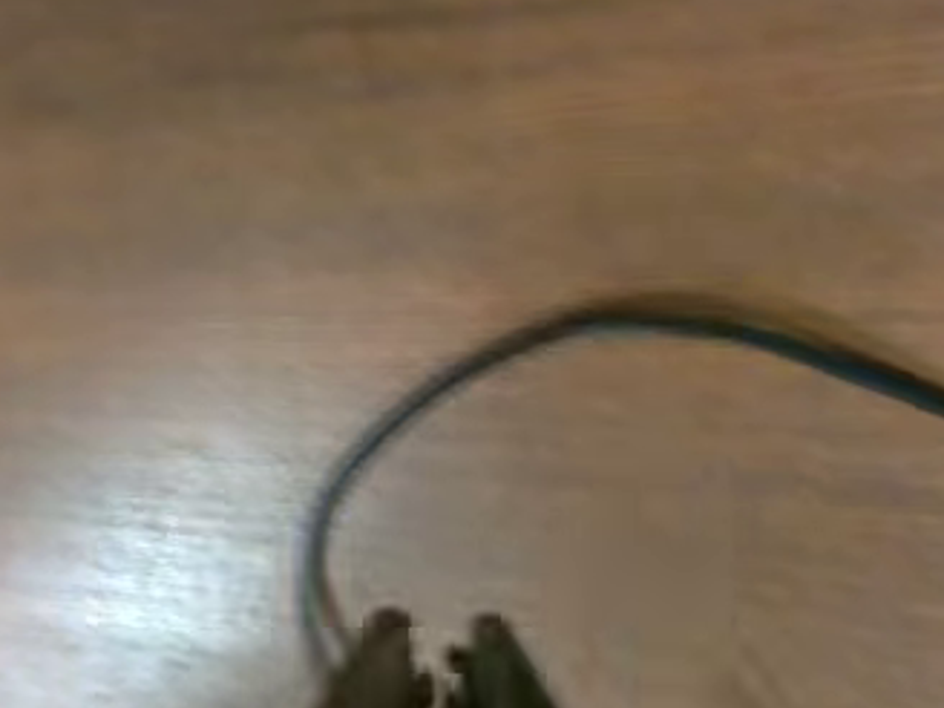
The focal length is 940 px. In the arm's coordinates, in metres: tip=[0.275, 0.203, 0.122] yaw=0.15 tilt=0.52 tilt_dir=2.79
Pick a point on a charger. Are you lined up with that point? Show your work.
Charger: pixel (689, 332)
Going straight down, the gripper lands at: (712, 373)
Offset right in the picture ≈ -0.006 m
Offset up in the picture ≈ 0.009 m
Picture right, in the arm's axes = (cos(yaw), sin(yaw)) = (cos(0.15), sin(0.15)) = (0.989, 0.149)
Picture up, in the arm's axes = (-sin(yaw), cos(yaw)) = (-0.149, 0.989)
Move = offset right × picture right + offset up × picture up = -0.006 × (0.989, 0.149) + 0.009 × (-0.149, 0.989) = (-0.007, 0.008) m
New position = tip + move = (0.275, 0.203) + (-0.007, 0.008) = (0.268, 0.211) m
Distance to move = √((-0.007)² + 0.008²) = 0.011 m
Lined up (within 0.02 m)? 0.011 < 0.02, so yes
